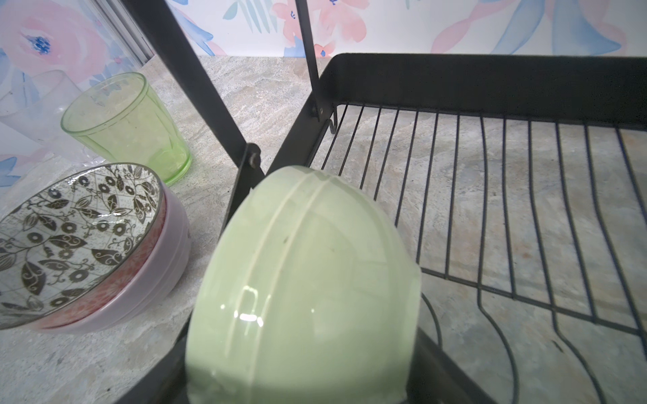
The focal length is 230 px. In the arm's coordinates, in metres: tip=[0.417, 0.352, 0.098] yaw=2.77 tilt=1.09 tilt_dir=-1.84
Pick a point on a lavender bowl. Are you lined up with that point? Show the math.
Lavender bowl: at (164, 258)
Where the gripper would land, going straight down: (303, 331)
Offset right in the picture ≈ -0.101 m
Offset up in the picture ≈ 0.048 m
Picture right, in the arm's axes = (cos(yaw), sin(yaw)) = (cos(2.77), sin(2.77)) = (-0.932, 0.363)
Picture up, in the arm's axes = (-sin(yaw), cos(yaw)) = (-0.363, -0.932)
Move = offset right × picture right + offset up × picture up = -0.101 × (-0.932, 0.363) + 0.048 × (-0.363, -0.932) = (0.077, -0.081) m
Goal = tip + move = (0.417, 0.352) + (0.077, -0.081) = (0.494, 0.271) m
Distance to move = √(0.077² + (-0.081)²) = 0.112 m
Lined up (within 0.02 m)? 0.112 ≥ 0.02, so no
